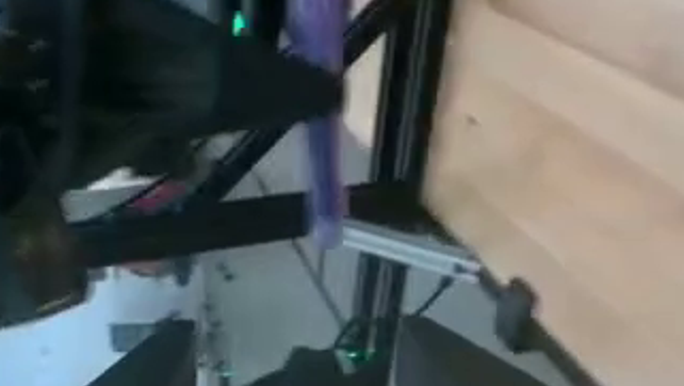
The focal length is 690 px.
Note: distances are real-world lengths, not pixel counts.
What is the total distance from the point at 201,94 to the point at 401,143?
19.68 inches

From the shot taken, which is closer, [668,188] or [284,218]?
[668,188]

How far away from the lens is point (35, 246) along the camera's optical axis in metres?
0.189

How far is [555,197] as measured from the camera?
1.671 ft

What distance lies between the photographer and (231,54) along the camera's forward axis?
0.199m

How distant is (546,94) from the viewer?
0.508 metres

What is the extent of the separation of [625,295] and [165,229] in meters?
0.360

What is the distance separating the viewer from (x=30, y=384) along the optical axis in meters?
5.082

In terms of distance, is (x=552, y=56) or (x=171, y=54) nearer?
(x=171, y=54)

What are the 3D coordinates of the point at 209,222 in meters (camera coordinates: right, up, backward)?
(-0.120, -0.027, -0.612)

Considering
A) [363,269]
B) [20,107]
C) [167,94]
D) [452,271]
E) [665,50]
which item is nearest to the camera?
[20,107]

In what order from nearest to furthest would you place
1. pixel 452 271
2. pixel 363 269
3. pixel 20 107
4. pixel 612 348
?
pixel 20 107 → pixel 612 348 → pixel 452 271 → pixel 363 269

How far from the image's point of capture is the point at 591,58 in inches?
18.29

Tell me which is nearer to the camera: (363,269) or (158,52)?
(158,52)

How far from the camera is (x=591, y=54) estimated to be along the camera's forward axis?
1.523 ft

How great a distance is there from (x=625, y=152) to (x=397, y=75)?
10.63 inches

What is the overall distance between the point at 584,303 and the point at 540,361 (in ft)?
0.247

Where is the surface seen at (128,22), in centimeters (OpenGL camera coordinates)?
(-6.1, 4.9, -19.3)

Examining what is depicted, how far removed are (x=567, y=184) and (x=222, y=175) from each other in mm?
276

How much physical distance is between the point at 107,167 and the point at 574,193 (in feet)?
1.206

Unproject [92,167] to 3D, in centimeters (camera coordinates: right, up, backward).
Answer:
(-7.3, 0.8, -19.4)

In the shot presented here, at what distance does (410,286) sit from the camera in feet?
2.486

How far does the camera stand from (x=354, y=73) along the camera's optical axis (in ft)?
2.558
